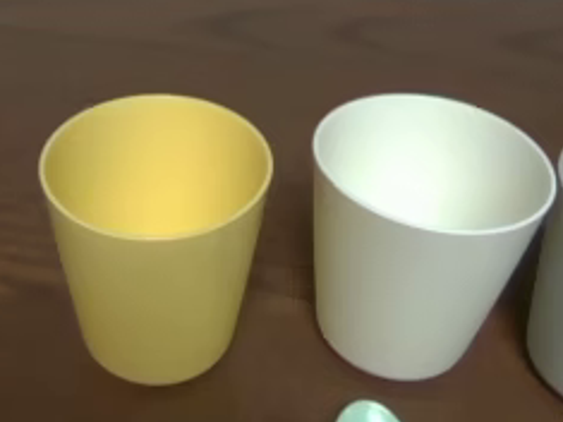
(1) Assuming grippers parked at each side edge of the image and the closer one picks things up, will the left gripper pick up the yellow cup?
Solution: Yes.
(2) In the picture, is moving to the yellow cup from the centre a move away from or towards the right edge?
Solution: Away from.
